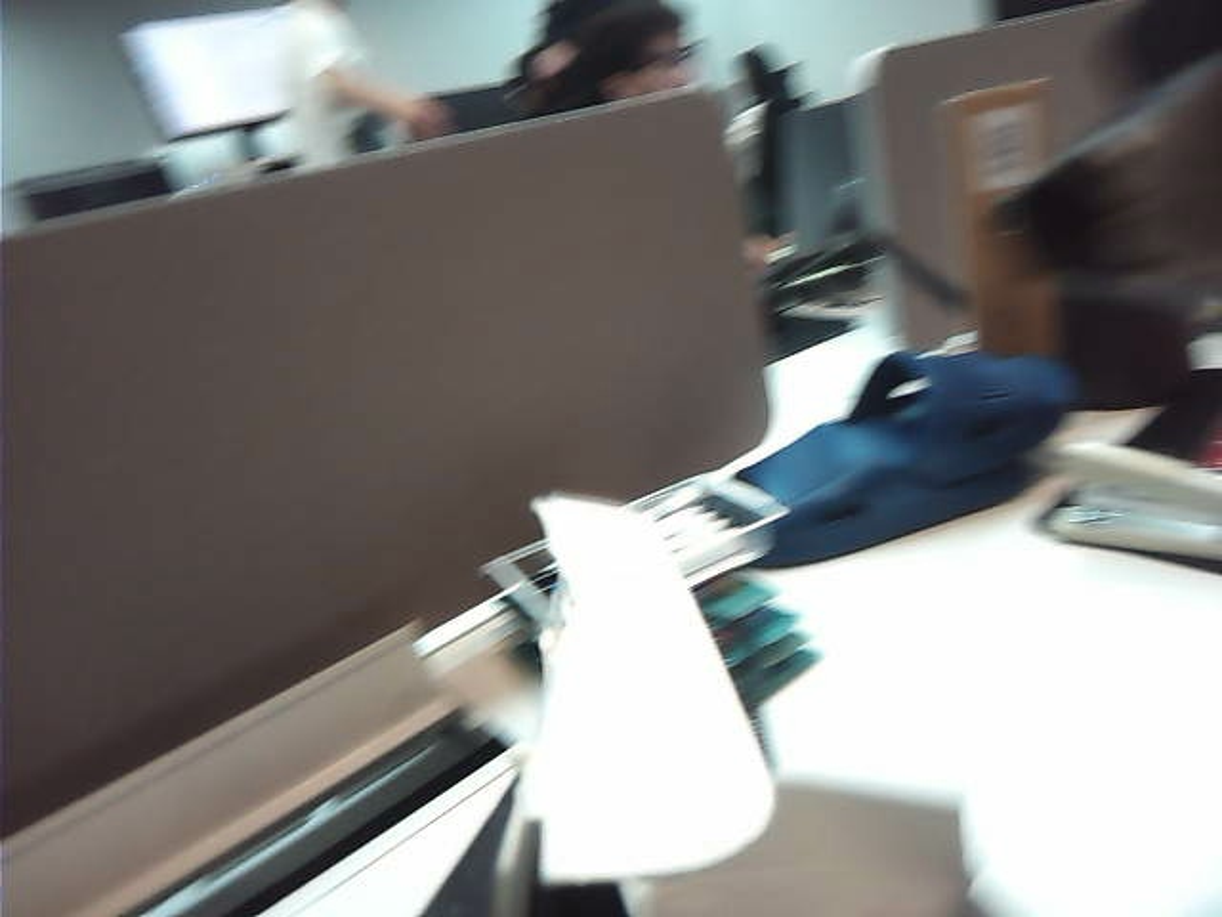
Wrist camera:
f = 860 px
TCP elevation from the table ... 10.7 inches.
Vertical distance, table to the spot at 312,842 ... 0.0 inches.
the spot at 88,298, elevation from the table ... 12.0 inches.
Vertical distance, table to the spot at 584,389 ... 5.8 inches.
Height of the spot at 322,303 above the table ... 10.6 inches.
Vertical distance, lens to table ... 13.3 inches.
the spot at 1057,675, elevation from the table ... 0.0 inches.
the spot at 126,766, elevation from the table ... 1.7 inches.
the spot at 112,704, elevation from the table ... 3.3 inches.
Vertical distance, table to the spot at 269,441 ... 7.8 inches.
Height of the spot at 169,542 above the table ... 6.4 inches.
